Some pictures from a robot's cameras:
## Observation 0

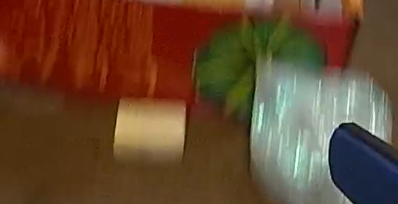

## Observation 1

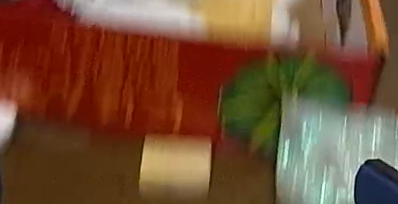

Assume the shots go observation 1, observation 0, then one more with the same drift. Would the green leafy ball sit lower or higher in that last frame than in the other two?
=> Higher
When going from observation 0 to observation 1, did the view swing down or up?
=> Up
